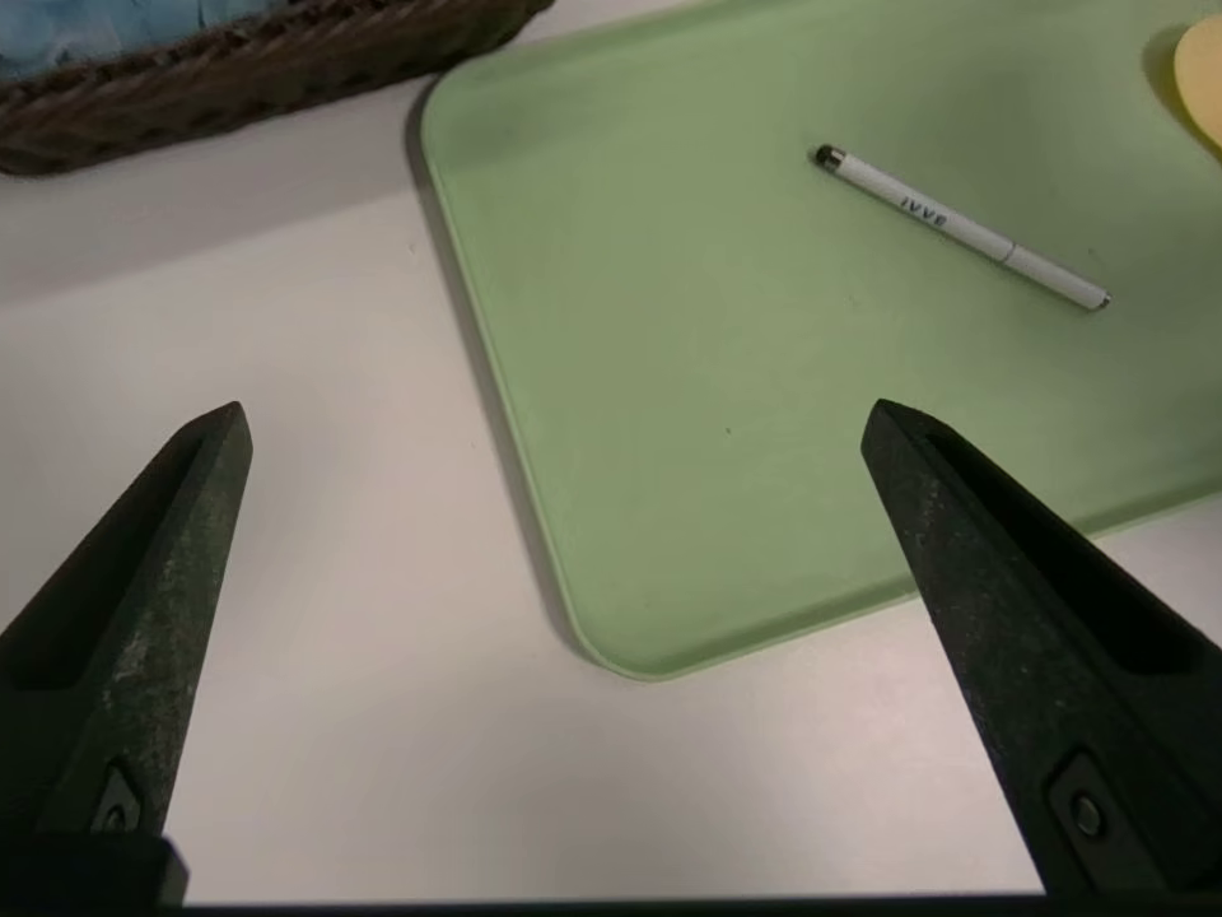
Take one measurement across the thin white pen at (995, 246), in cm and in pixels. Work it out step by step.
Physical span ≈ 13.9 cm
Edge pixels: (817, 152), (1105, 305)
Span in pixels = √((1105 − 817)² + (305 − 152)²) = 326 px
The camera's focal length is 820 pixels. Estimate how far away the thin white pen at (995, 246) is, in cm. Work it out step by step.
Depth = focal length × physical span / span in pixels = 820 × 13.9 / 326 = 35.0 cm
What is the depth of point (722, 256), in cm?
35.3
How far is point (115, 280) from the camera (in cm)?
34.7
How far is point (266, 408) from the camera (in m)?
0.343
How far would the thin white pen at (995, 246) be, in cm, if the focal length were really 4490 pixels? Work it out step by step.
Depth = focal length × physical span / span in pixels = 4490 × 13.9 / 326 = 191.4 cm
